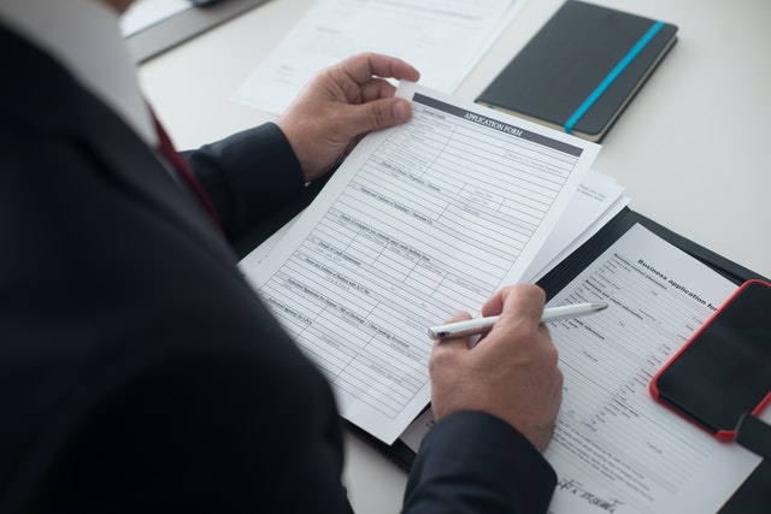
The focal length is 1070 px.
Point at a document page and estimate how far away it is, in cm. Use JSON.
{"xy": [415, 244], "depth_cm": 84.7}
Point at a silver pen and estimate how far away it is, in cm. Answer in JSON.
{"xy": [490, 320], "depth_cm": 77.1}
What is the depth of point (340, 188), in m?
0.901
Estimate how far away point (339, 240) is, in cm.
86.8
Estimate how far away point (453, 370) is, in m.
0.753
